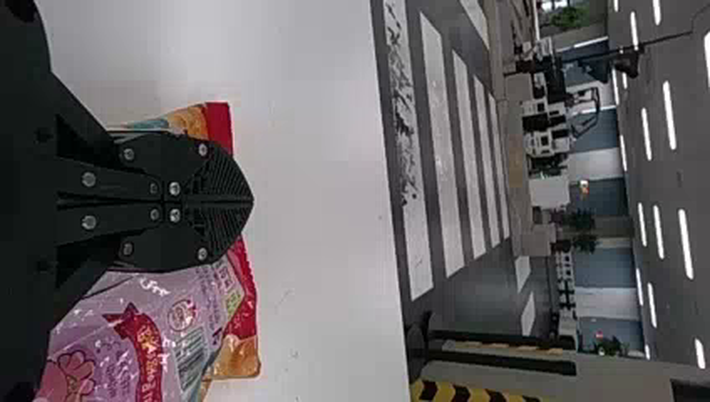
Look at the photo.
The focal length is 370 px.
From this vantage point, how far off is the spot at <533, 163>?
Close to 9.02 m.

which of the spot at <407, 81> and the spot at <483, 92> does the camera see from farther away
Looks like the spot at <483, 92>.

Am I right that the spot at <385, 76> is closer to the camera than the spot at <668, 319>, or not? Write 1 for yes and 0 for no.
1

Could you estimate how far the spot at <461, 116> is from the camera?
Roughly 3.89 m from the viewpoint.

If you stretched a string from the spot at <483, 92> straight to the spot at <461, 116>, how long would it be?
The distance is about 1.45 m.

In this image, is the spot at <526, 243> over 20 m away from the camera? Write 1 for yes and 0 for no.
0

